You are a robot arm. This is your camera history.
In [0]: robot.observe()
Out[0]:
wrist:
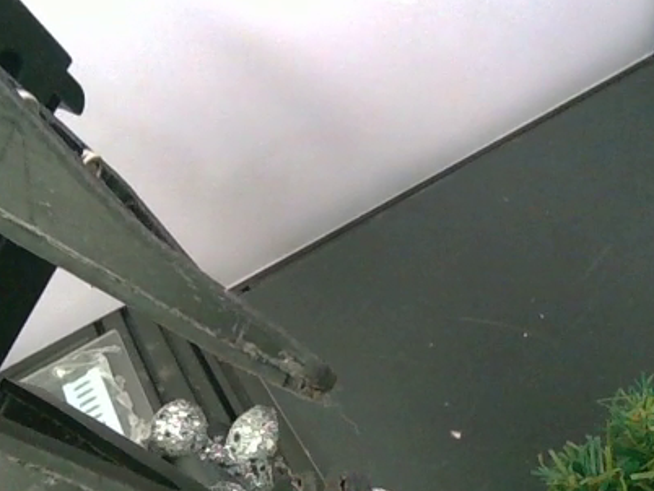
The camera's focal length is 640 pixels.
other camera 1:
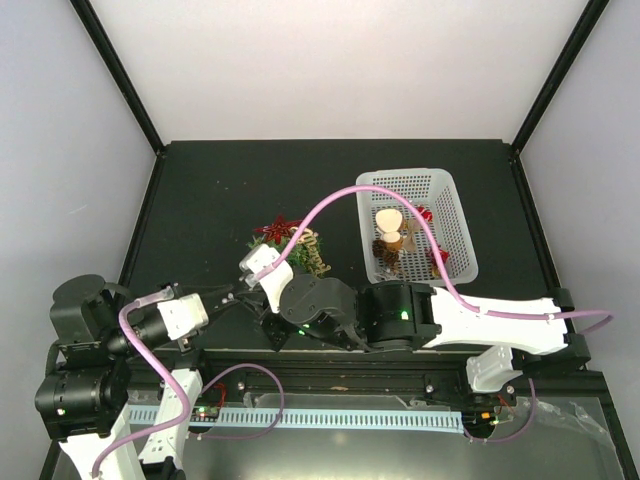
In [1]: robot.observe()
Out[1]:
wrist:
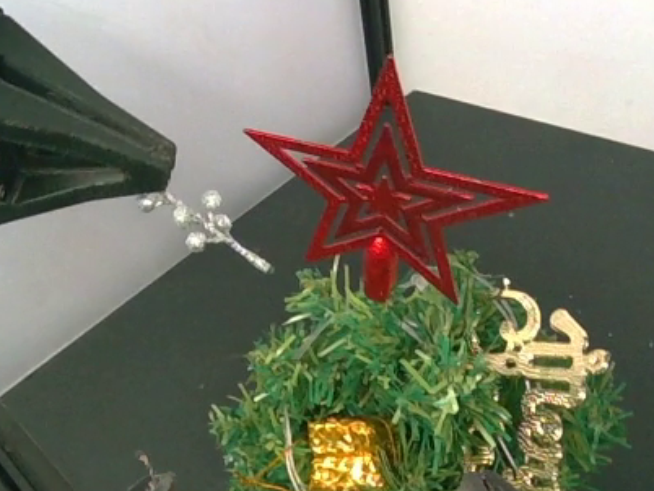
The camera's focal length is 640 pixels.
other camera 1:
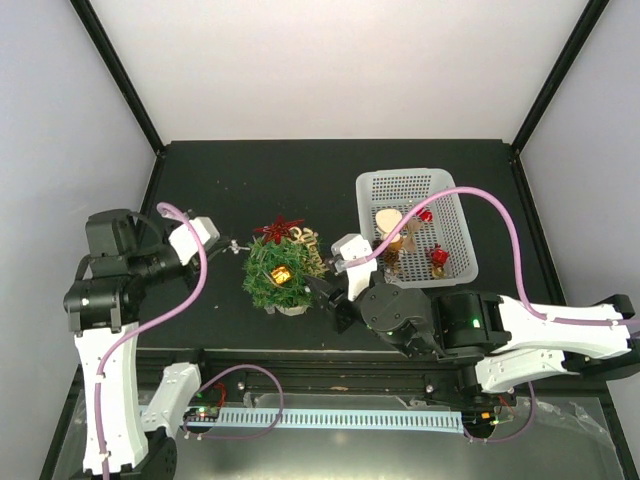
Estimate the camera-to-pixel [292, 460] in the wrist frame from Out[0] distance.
Somewhere near 0.519m.
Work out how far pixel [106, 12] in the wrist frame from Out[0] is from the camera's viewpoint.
The camera is 0.495m from pixel [106, 12] in the wrist frame from Out[0].
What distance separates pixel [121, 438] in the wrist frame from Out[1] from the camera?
0.572m or so.
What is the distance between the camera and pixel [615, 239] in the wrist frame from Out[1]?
Roughly 0.664m from the viewpoint.
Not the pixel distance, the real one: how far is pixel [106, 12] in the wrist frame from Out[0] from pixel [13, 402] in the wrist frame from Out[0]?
About 0.448m.
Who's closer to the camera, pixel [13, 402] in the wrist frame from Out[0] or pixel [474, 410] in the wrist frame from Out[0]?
It looks like pixel [13, 402] in the wrist frame from Out[0] is nearer.
